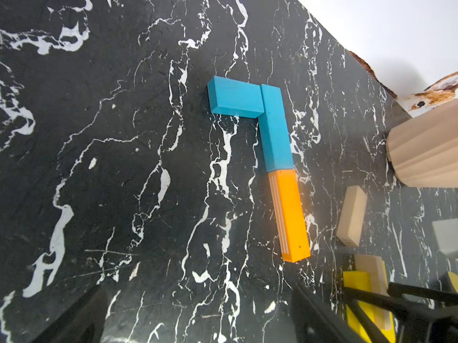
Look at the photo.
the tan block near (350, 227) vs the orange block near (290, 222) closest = The orange block
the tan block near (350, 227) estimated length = 7.8 cm
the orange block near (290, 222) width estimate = 3.0 cm
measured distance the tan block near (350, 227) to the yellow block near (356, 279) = 5.7 cm
